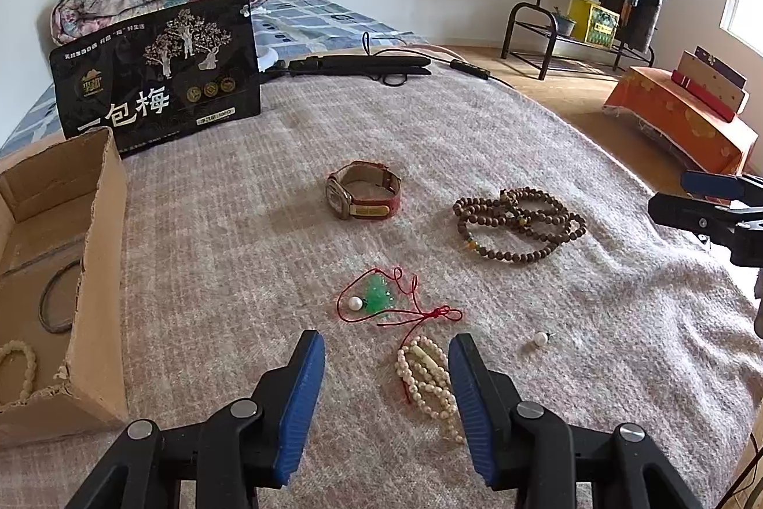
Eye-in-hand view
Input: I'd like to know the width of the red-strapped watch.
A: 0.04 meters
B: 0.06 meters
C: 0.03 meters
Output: B: 0.06 meters
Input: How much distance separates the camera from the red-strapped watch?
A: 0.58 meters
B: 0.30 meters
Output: B: 0.30 meters
